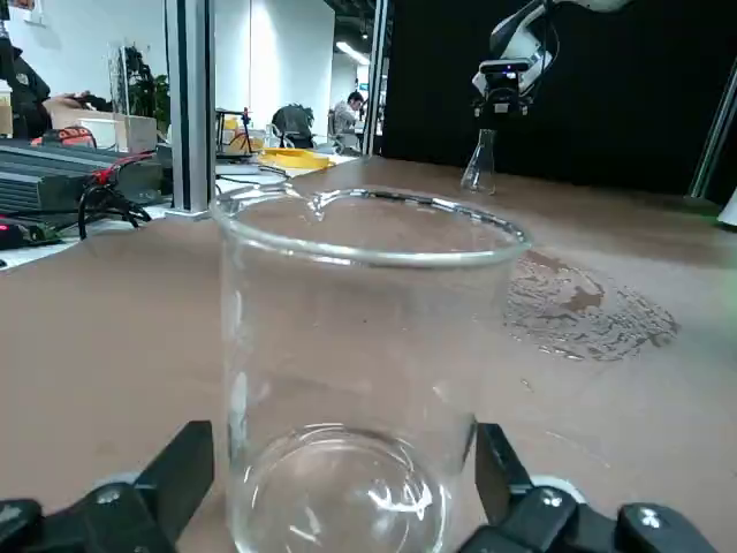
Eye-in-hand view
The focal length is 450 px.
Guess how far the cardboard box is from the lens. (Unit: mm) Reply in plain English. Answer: I'd say 996 mm.
